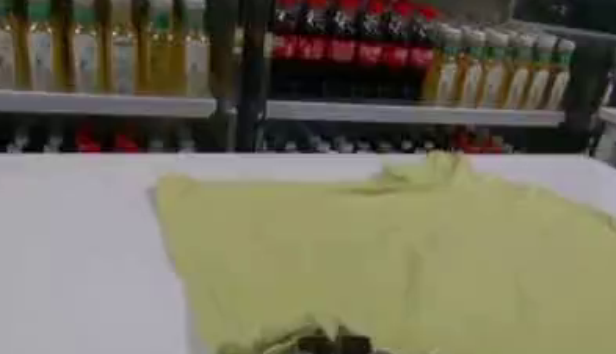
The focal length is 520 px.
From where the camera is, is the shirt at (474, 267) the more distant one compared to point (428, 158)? nope
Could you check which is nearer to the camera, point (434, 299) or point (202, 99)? point (434, 299)
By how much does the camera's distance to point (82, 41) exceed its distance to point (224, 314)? approx. 26.0 inches
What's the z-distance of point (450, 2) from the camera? approx. 64.4 inches
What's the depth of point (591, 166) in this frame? approx. 33.3 inches
